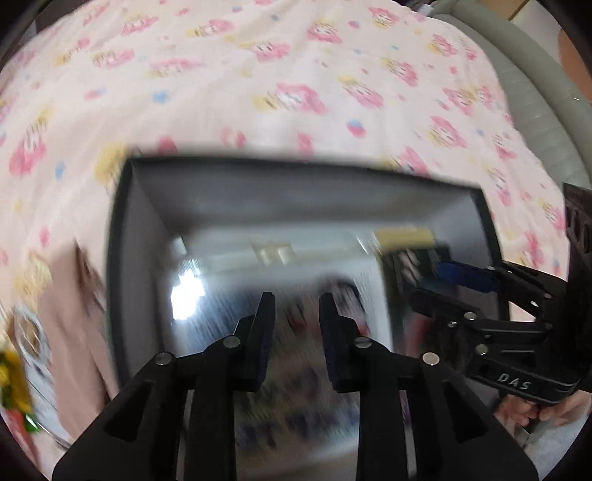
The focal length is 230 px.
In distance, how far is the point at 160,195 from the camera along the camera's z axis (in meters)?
0.12

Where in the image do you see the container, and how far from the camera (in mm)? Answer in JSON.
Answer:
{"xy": [122, 259], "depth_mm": 87}

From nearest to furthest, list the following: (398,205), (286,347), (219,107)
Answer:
1. (286,347)
2. (398,205)
3. (219,107)

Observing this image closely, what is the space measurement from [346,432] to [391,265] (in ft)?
0.49

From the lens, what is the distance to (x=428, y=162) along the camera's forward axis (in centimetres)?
30.7

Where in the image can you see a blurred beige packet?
(70, 333)

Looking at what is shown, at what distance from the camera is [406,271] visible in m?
0.19

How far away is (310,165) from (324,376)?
141 millimetres

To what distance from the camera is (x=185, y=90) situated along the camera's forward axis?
0.20 metres

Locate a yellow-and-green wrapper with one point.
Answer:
(15, 392)

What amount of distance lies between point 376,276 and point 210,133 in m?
0.21

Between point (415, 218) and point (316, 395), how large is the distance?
197 millimetres

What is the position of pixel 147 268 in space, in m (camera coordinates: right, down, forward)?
(-0.089, 0.015, 0.118)

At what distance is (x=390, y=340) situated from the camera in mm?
166

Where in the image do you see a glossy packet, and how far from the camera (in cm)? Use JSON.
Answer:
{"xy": [222, 289], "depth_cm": 14.4}

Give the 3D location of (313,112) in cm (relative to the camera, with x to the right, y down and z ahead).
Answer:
(2.6, -17.2, 26.5)

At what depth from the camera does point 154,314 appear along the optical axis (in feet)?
0.40

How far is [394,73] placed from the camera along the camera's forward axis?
37.1 centimetres

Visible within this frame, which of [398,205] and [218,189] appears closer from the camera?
[218,189]

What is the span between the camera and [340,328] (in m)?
0.09

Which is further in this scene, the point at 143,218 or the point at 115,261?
the point at 143,218

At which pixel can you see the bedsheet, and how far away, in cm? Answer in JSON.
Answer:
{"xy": [259, 74], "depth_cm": 26.7}
